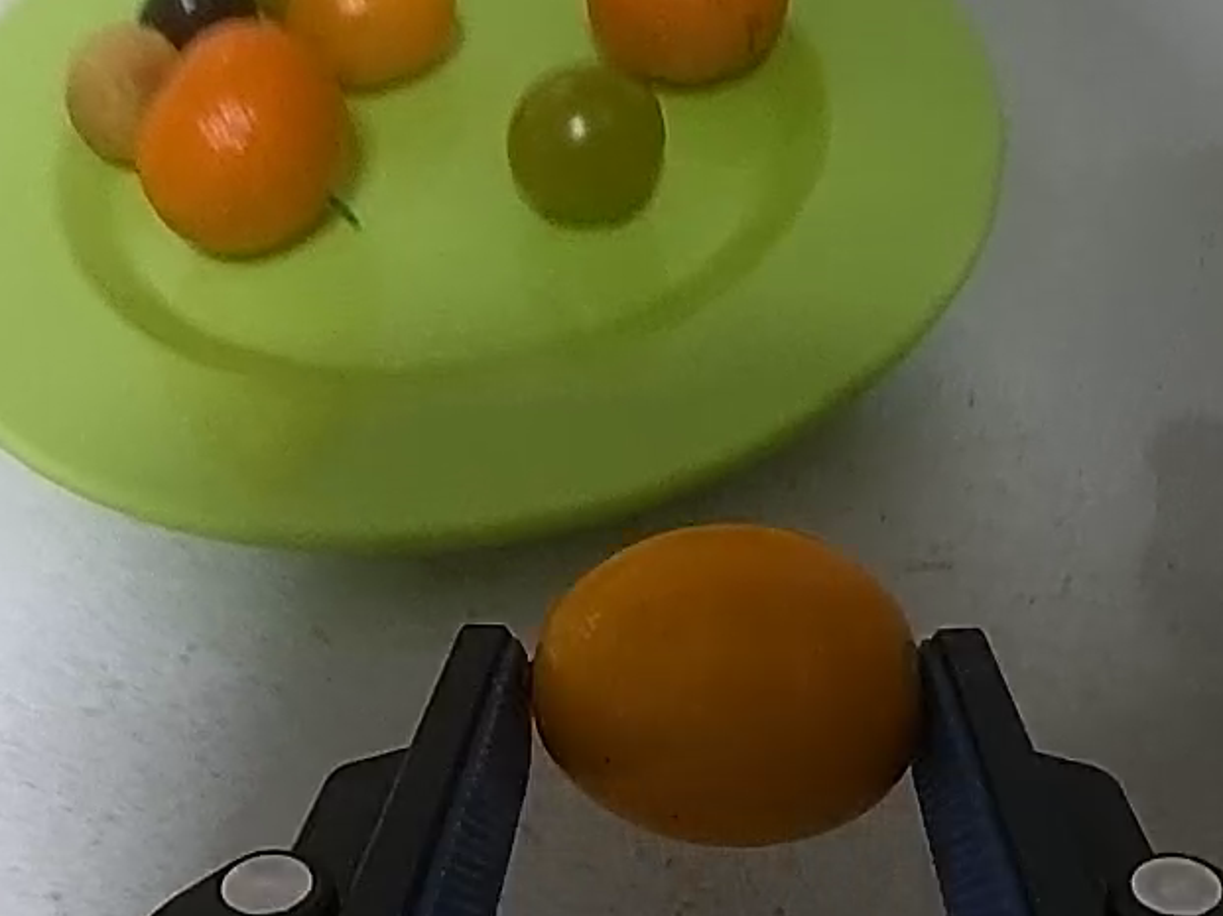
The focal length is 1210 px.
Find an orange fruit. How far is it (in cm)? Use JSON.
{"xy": [725, 682], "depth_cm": 10.5}
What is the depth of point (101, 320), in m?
0.18
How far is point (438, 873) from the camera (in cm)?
8.5
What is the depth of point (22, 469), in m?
0.18
